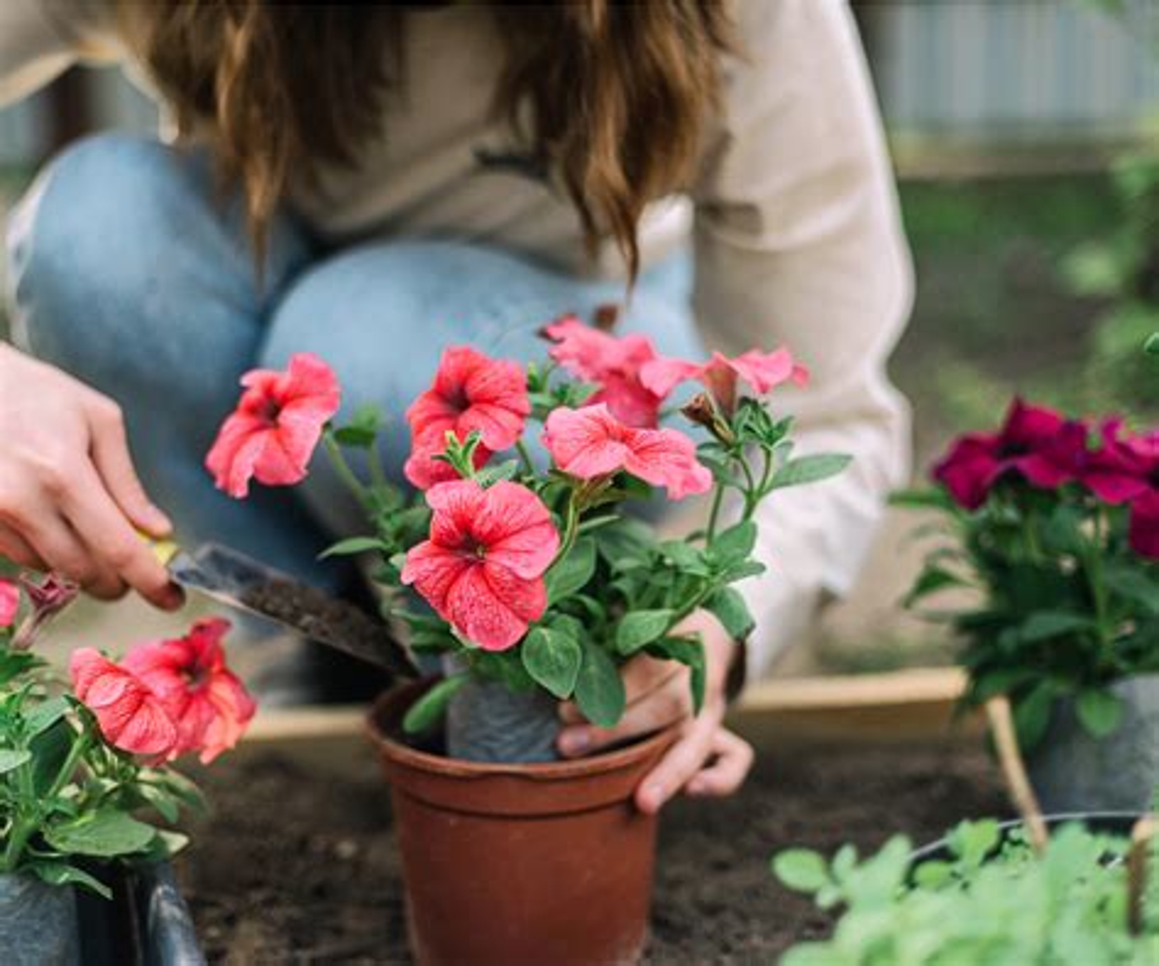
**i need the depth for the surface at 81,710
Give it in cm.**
Its depth is about 113.9 centimetres.

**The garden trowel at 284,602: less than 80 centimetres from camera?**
No

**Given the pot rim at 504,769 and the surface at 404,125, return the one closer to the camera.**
I'd say the pot rim at 504,769.

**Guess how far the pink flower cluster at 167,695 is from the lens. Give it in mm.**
Estimated at 1190 millimetres.

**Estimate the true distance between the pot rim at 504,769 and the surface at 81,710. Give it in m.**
About 0.201 metres, straight-line.

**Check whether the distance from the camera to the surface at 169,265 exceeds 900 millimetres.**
Yes

